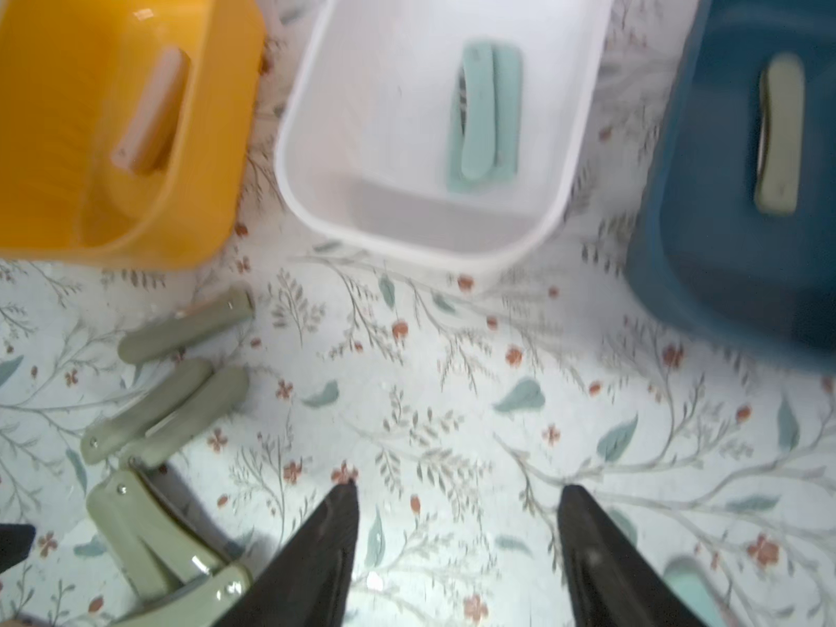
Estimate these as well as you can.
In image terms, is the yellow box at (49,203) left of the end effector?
yes
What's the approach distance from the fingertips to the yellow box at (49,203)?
Close to 20.1 centimeters.
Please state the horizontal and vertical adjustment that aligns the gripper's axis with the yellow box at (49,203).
Shift 30.7 centimeters left and 3.6 centimeters up.
